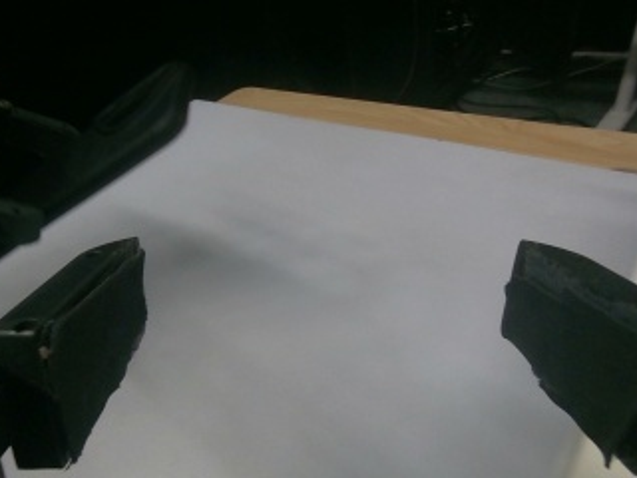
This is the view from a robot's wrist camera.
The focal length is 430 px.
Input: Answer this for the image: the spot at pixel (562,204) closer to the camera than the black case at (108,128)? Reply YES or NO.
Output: NO
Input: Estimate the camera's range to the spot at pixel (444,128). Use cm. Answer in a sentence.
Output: From the viewpoint of this photo, the spot at pixel (444,128) is 49.0 centimeters away.
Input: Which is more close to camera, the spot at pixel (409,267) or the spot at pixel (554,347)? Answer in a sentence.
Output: Looking at the spot at pixel (409,267) and the spot at pixel (554,347), what sits nearer the lens is the spot at pixel (554,347).
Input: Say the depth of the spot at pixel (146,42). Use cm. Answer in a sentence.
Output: The z-distance from the camera to the spot at pixel (146,42) is 117.0 centimeters.
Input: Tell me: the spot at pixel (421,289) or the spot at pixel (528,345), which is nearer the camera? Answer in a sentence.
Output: Between the spot at pixel (421,289) and the spot at pixel (528,345), the one closer to the camera is the spot at pixel (528,345).
